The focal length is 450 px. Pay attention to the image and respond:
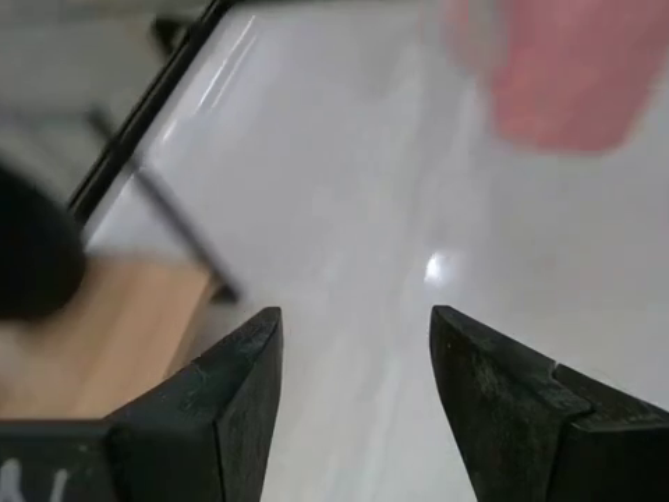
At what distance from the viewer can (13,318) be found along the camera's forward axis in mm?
286

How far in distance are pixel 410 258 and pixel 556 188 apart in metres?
0.120

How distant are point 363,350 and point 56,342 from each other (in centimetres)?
21.1

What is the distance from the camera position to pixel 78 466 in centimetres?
3.5

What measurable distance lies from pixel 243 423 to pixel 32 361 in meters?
0.299

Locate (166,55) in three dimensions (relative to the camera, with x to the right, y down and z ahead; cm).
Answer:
(-21.6, -25.2, 57.2)

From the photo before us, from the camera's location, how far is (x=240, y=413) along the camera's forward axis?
0.226 feet

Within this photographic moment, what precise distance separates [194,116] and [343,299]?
30.3cm

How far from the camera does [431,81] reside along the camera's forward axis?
0.439 meters

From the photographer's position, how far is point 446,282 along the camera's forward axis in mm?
314

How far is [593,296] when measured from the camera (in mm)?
286

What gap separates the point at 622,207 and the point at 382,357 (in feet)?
0.642

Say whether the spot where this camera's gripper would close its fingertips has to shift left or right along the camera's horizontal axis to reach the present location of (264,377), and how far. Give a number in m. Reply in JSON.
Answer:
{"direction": "left", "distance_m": 0.019}

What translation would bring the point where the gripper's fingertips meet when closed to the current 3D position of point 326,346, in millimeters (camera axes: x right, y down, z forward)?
(-11, 45, 197)

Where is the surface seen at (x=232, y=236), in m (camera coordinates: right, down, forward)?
(-0.088, -0.012, 0.383)

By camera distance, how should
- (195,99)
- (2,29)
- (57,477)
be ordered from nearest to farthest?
1. (57,477)
2. (195,99)
3. (2,29)

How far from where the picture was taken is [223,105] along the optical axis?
0.498m

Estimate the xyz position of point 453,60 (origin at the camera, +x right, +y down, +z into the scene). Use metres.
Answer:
(0.117, -0.187, 0.449)

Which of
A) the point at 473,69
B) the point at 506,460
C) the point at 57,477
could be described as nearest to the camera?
the point at 57,477

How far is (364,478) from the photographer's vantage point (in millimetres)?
253

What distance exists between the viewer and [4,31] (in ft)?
9.041

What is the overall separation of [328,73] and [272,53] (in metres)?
0.094

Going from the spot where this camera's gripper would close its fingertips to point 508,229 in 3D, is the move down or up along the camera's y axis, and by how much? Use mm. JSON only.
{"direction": "up", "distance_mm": 36}

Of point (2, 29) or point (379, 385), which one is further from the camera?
point (2, 29)

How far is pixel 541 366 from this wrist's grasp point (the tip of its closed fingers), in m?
0.045

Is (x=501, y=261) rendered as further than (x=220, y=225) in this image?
No

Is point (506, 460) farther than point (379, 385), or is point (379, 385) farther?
point (379, 385)
